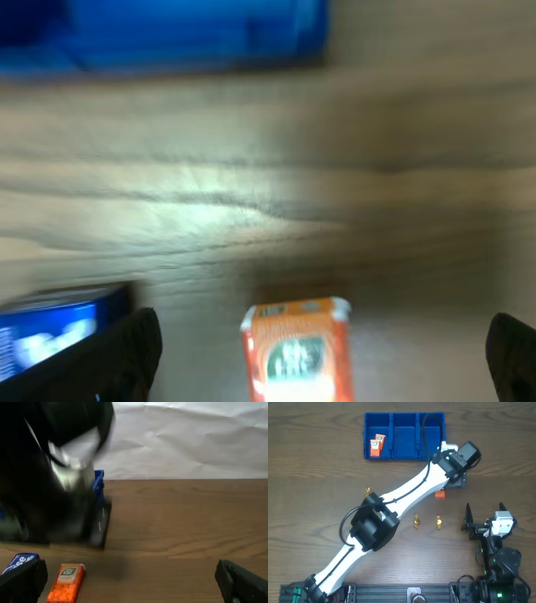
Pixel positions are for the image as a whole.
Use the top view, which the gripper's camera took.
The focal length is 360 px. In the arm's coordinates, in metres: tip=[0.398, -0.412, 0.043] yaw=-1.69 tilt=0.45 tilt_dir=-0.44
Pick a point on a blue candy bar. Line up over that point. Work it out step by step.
Blue candy bar: pixel (50, 335)
Where the gripper would land: (308, 294)
Offset right in the picture ≈ -0.089 m
Offset up in the picture ≈ -0.013 m
Picture right, in the arm's axes = (cos(yaw), sin(yaw)) = (cos(-1.69), sin(-1.69)) = (-0.119, -0.993)
Picture up, in the arm's axes = (-sin(yaw), cos(yaw)) = (0.993, -0.119)
Move = offset right * picture right + offset up * picture up = -0.089 * (-0.119, -0.993) + (-0.013) * (0.993, -0.119) = (-0.002, 0.090) m
Goal = tip + move = (0.398, -0.412) + (-0.002, 0.090) = (0.396, -0.322) m
Length of the move = sqrt((-0.002)^2 + 0.090^2) = 0.090 m
Lined up to begin with (within 0.02 m)? 0.090 >= 0.02, so no
